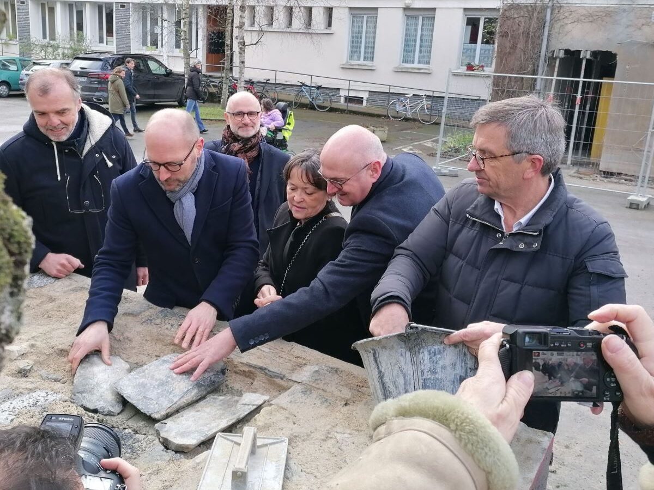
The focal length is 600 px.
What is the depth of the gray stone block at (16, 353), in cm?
271.3
